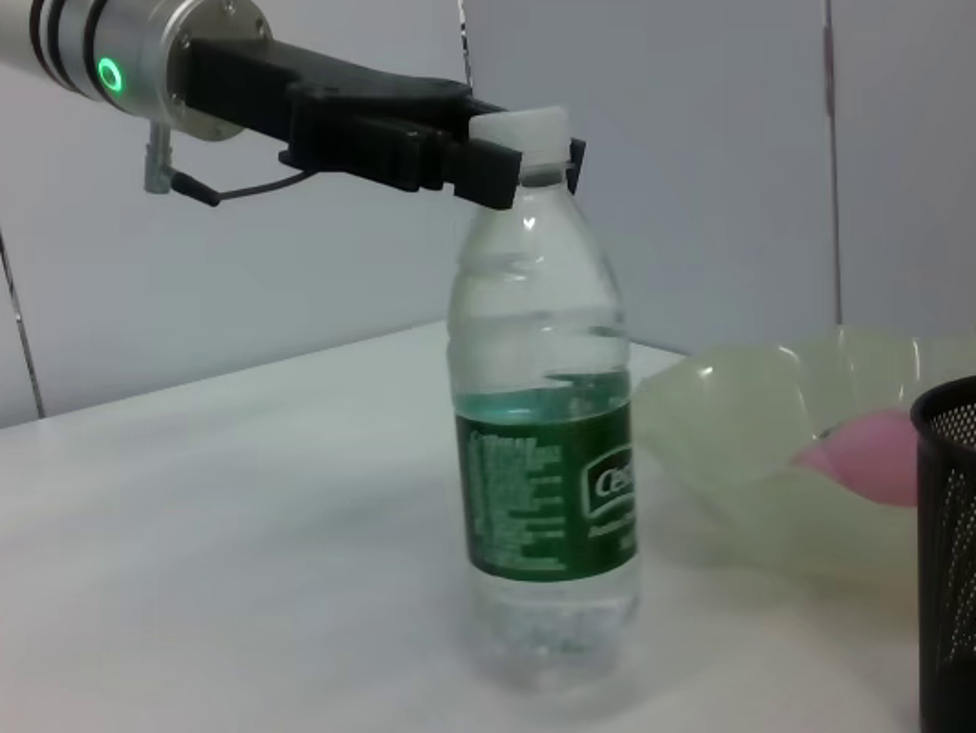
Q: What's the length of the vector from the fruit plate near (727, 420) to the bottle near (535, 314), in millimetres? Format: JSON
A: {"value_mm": 225}
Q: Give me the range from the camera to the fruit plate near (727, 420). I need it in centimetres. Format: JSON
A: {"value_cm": 55.2}
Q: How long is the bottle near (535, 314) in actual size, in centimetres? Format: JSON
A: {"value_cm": 20.2}
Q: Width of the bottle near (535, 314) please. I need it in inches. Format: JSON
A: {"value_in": 2.4}
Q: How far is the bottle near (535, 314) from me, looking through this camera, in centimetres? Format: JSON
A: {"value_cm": 36.3}
